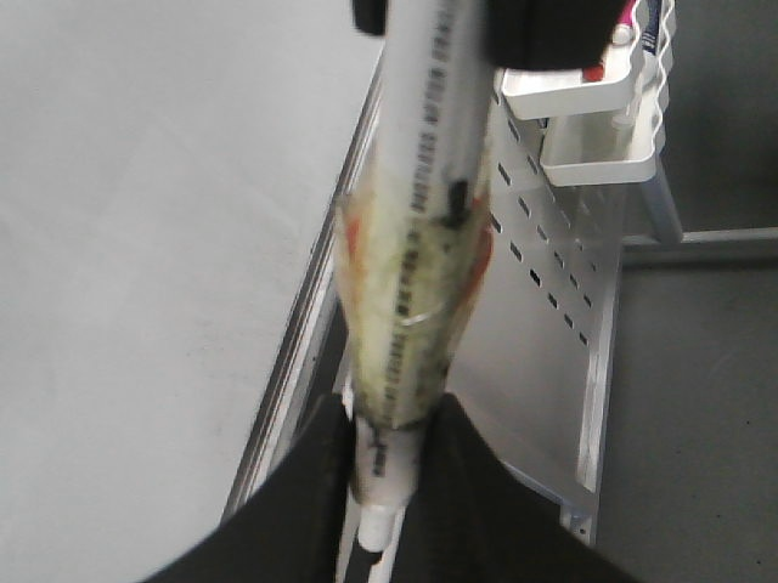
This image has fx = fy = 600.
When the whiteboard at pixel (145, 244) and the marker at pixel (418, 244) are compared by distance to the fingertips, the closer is the marker.
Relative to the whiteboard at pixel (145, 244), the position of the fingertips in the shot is lower.
